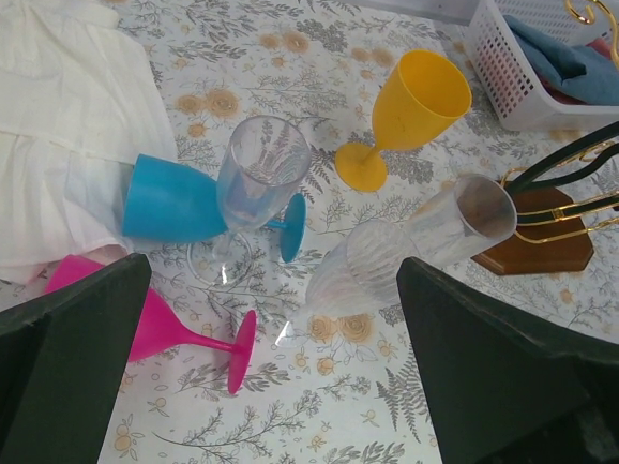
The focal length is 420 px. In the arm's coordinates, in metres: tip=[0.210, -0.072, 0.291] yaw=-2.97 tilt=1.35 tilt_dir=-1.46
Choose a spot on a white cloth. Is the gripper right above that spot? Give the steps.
White cloth: pixel (48, 107)
Going straight down, the gripper lands at: (191, 362)
Error right in the image ≈ -0.165 m
Error up in the image ≈ 0.224 m
Image right, in the arm's axes = (cos(yaw), sin(yaw)) = (cos(-2.97), sin(-2.97)) = (-0.985, -0.171)
Image up, in the arm's axes = (-sin(yaw), cos(yaw)) = (0.171, -0.985)
Move = error right · image right + error up · image up = -0.165 · (-0.985, -0.171) + 0.224 · (0.171, -0.985) = (0.201, -0.192) m
Target = tip + move = (0.210, -0.072) + (0.201, -0.192) = (0.411, -0.264) m
Distance to move = √(0.201² + (-0.192)²) = 0.278 m
Lined up (within 0.02 m)? 0.278 ≥ 0.02, so no
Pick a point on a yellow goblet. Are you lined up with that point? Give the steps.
Yellow goblet: pixel (403, 116)
Going straight down, the gripper lands at: (191, 362)
Error right in the image ≈ 0.171 m
Error up in the image ≈ 0.218 m
Image right, in the arm's axes = (cos(yaw), sin(yaw)) = (cos(-2.97), sin(-2.97)) = (-0.985, -0.171)
Image up, in the arm's axes = (-sin(yaw), cos(yaw)) = (0.171, -0.985)
Move = error right · image right + error up · image up = 0.171 · (-0.985, -0.171) + 0.218 · (0.171, -0.985) = (-0.131, -0.244) m
Target = tip + move = (0.210, -0.072) + (-0.131, -0.244) = (0.079, -0.316) m
Distance to move = √((-0.131)² + (-0.244)²) = 0.277 m
Lined up (within 0.02 m)? 0.277 ≥ 0.02, so no
